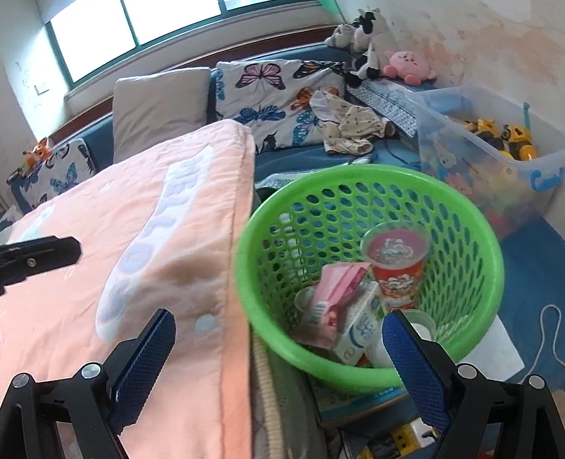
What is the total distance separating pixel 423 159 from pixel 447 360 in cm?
82.0

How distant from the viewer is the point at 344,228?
397mm

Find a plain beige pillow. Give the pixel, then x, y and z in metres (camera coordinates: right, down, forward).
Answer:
(158,106), at (-0.559, -0.561, 1.097)

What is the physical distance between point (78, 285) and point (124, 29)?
7.122 feet

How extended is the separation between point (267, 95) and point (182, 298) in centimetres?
107.6

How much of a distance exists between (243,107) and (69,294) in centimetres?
105.0

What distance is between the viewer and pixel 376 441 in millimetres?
291

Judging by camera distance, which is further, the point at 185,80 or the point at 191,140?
the point at 185,80

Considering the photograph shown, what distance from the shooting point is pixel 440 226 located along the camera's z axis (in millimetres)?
314

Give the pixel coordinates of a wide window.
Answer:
[167, 6]

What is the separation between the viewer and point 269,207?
0.314 meters

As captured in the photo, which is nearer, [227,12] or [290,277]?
[290,277]

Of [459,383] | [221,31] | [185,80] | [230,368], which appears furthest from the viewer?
[221,31]

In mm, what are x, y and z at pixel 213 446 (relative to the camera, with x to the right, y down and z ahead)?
(-49, 153, 151)

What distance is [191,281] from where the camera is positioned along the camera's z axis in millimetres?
275

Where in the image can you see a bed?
[550,287]

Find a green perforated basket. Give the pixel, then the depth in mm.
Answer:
(290, 215), 340 mm

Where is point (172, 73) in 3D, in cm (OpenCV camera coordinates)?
(-49.9, -71.8, 107.0)

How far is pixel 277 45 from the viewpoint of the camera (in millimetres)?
1364

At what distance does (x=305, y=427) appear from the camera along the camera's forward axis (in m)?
0.210

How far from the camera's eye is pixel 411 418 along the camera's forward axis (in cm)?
33.6
